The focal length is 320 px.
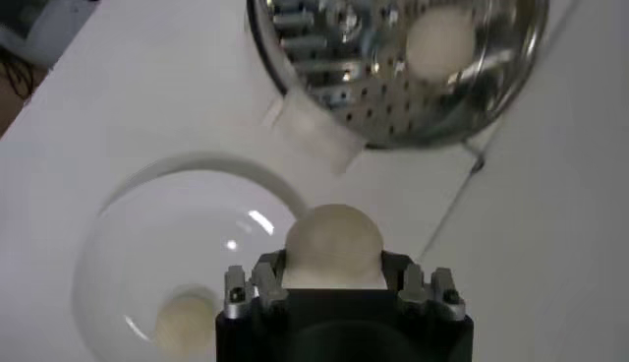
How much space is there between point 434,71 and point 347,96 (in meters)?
0.10

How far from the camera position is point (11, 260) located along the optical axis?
0.39m

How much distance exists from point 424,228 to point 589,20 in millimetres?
462

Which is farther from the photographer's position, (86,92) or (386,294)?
(86,92)

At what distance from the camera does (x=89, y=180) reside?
410mm

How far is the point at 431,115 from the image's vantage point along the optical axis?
14.02 inches

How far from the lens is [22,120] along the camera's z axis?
0.38 m

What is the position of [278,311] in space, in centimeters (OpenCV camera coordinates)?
(-1.8, 5.8, 14.5)

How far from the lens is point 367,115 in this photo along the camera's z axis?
0.36 m

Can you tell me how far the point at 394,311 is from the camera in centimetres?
15.0

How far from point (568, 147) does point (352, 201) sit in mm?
371

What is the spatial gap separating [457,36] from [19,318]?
0.61 metres

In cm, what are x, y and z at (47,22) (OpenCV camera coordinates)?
(-65.9, -39.0, 77.9)

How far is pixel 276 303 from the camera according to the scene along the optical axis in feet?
0.47

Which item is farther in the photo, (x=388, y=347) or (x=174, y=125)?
(x=174, y=125)

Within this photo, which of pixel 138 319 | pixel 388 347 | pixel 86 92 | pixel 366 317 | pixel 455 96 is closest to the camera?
pixel 388 347

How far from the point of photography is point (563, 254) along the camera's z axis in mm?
576

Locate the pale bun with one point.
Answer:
(332, 244)
